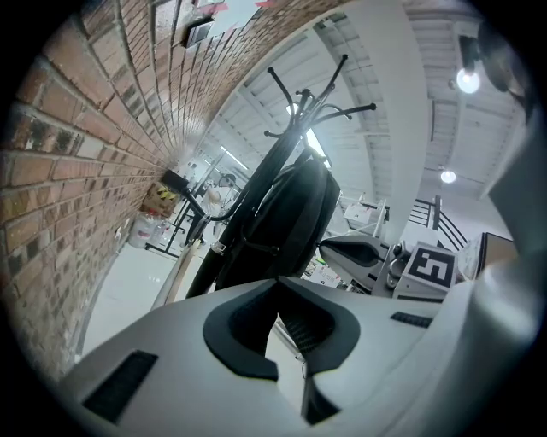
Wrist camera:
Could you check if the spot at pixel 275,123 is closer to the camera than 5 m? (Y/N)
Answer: Y
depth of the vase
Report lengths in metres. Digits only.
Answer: vase not found
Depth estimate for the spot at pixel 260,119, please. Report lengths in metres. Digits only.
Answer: 2.06
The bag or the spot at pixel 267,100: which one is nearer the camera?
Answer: bag
